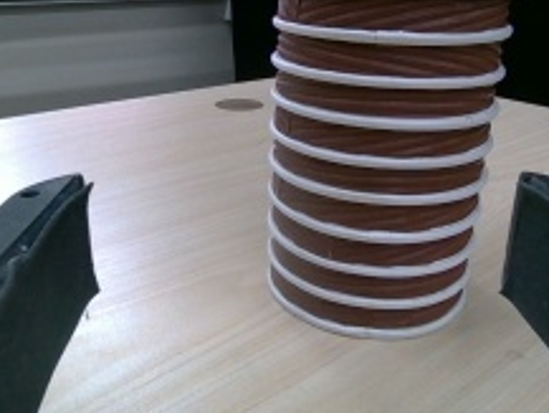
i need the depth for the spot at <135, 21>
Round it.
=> 158 centimeters
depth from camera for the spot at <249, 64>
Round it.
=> 148 centimeters
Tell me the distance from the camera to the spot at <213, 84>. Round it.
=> 182 centimeters
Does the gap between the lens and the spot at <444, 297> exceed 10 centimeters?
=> yes
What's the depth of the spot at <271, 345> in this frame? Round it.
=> 21 centimeters
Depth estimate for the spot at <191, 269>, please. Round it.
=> 26 centimeters
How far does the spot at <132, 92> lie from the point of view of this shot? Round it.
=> 166 centimeters
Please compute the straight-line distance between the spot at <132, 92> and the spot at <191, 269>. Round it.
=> 150 centimeters
